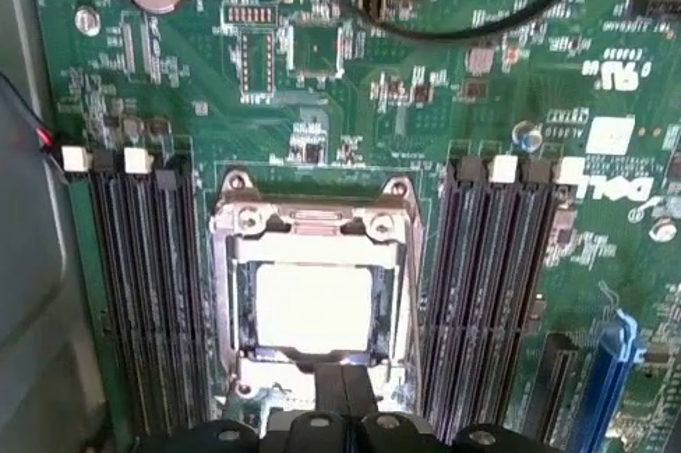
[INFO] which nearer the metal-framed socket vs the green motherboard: The green motherboard.
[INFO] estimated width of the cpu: 43 millimetres.
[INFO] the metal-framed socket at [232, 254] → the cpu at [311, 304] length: 35 millimetres.
